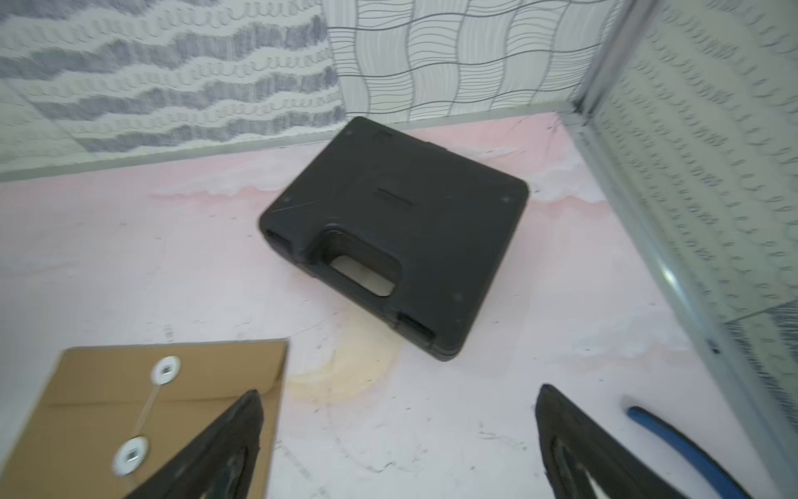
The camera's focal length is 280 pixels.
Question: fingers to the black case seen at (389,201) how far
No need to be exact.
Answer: 210mm

